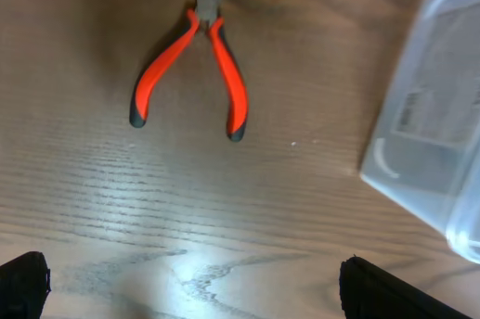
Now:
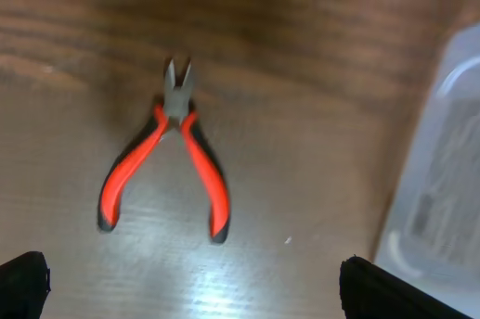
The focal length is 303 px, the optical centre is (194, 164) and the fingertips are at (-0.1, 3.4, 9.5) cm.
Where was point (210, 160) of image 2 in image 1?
[233, 64]
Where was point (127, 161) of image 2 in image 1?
[160, 60]
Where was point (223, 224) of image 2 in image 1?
[241, 122]
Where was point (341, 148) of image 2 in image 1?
[342, 62]
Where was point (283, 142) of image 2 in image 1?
[294, 53]
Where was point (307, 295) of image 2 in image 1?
[306, 194]
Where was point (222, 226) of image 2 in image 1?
[240, 123]
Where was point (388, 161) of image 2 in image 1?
[380, 76]
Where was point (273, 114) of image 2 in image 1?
[287, 27]
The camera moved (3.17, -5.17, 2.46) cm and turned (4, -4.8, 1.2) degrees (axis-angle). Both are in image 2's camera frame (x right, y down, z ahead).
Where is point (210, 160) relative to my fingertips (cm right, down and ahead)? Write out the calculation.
In image 1: (233, 64)
Lens distortion: small
Corrected for the turn = (233, 64) rotated by (-4, 4.8, -1.2) degrees = (256, 85)
Disparity in y = 85 - 160 = -75 px
Pixels from centre = 85 - 164 = -79 px
Depth = (focal length * move down - pixels from centre * move ahead) / disparity = (303 * (-5.17) - (-79) * 2.46) / (-75) = (-1566.51 - (-194.34)) / (-75) = -1372.17 / (-75) = 18.3 cm
Right of the camera = (x - centre x) * depth / focal length = (210 - 194) * 18.3 / 303 = 1.0 cm
Down from the camera = (y - centre y) * depth / focal length = (160 - 164) * 18.3 / 303 = -0.2 cm
From the fingertips = (right, down, depth) - fingertips = (1.0, -0.2, 18.3) - (-0.1, 3.4, 9.5) = (1.1, -3.6, 8.8) cm
Would closing now pinch that exact spot? no
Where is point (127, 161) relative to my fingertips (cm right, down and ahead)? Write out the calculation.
In image 1: (160, 60)
Lens distortion: small
Corrected for the turn = (160, 60) rotated by (-4, 4.8, -1.2) degrees = (184, 84)
Disparity in y = 84 - 161 = -77 px
Pixels from centre = 84 - 164 = -80 px
Depth = (focal length * move down - pixels from centre * move ahead) / disparity = (303 * (-5.17) - (-80) * 2.46) / (-77) = (-1566.51 - (-196.8)) / (-77) = -1369.71 / (-77) = 17.8 cm
Right of the camera = (x - centre x) * depth / focal length = (127 - 194) * 17.8 / 303 = -3.9 cm
Down from the camera = (y - centre y) * depth / focal length = (161 - 164) * 17.8 / 303 = -0.2 cm
From the fingertips = (right, down, depth) - fingertips = (-3.9, -0.2, 17.8) - (-0.1, 3.4, 9.5) = (-3.8, -3.6, 8.3) cm
Would closing now pinch that exact spot? no
